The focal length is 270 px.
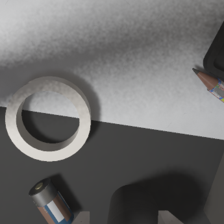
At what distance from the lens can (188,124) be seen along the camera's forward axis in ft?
1.159

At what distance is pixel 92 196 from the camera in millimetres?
379

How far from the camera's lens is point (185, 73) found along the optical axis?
1.094 ft

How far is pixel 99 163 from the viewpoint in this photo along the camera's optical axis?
0.365 m

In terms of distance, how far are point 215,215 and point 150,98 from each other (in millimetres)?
167

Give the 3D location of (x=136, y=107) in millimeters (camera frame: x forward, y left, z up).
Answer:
(343, -30, 6)

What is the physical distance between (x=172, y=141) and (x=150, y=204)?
83 millimetres

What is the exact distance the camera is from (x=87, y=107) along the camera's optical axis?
12.50 inches

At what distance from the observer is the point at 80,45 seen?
317mm

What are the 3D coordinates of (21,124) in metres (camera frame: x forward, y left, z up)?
(0.333, 0.114, -0.016)

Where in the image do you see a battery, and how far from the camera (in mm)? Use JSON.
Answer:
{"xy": [51, 204], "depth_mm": 344}

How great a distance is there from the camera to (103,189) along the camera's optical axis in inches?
14.85

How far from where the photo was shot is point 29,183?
369mm
